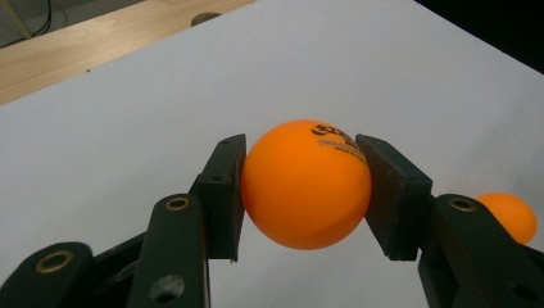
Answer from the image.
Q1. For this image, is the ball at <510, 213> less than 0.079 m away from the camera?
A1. no

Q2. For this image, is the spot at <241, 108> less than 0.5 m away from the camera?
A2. yes

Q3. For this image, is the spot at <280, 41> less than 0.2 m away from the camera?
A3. no

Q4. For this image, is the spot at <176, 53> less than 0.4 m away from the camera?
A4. yes

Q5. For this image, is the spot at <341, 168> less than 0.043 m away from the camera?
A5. no

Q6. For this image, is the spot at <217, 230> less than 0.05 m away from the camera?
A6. no

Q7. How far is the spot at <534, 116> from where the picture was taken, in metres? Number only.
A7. 0.291

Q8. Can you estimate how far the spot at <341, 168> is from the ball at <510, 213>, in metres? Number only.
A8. 0.179

